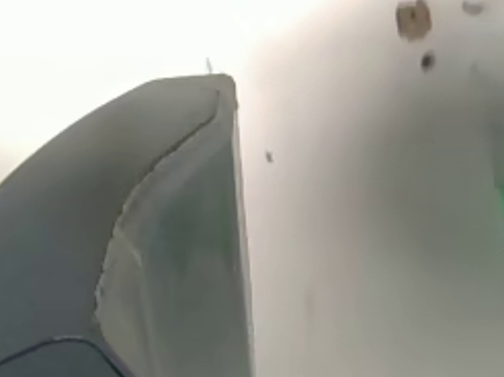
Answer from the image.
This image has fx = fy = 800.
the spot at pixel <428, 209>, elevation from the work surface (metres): 0.000
